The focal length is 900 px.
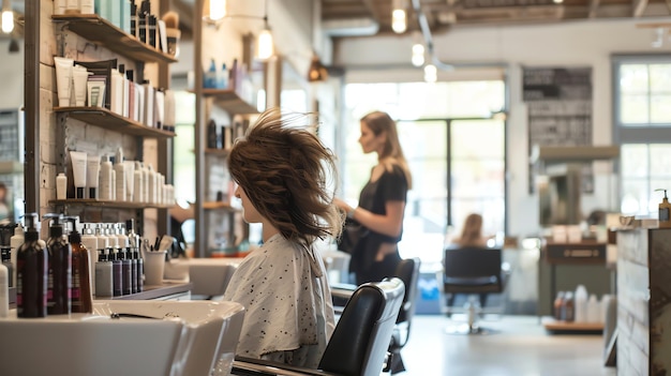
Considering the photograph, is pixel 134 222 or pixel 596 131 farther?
pixel 596 131

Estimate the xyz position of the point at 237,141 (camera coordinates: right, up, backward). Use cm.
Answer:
(-26, 12, -237)

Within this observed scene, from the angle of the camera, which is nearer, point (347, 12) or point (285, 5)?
point (285, 5)

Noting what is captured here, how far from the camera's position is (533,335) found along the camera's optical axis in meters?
8.07

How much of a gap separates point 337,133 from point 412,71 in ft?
3.91

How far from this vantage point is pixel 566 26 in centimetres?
1052

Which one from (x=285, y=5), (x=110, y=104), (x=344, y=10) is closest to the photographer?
(x=110, y=104)

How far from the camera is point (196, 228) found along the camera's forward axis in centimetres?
471

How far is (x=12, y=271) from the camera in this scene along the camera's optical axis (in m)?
2.29

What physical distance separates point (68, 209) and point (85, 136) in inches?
12.5

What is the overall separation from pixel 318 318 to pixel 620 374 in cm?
282

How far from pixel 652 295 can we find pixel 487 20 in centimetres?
737

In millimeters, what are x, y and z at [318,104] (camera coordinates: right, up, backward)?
(-172, 868, -9297)

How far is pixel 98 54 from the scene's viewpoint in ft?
11.3

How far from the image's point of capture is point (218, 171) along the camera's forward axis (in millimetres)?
5656

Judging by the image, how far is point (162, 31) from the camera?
371 centimetres

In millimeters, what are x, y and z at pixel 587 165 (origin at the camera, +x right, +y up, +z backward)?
(2715, 242, -9633)

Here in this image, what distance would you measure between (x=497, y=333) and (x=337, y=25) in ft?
12.7

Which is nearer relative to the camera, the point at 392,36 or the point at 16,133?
the point at 16,133

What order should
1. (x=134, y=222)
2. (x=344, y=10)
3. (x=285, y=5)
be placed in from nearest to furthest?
(x=134, y=222) < (x=285, y=5) < (x=344, y=10)

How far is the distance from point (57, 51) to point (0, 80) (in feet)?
1.48

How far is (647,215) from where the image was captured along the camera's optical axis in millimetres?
4363

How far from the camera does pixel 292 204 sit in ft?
7.70
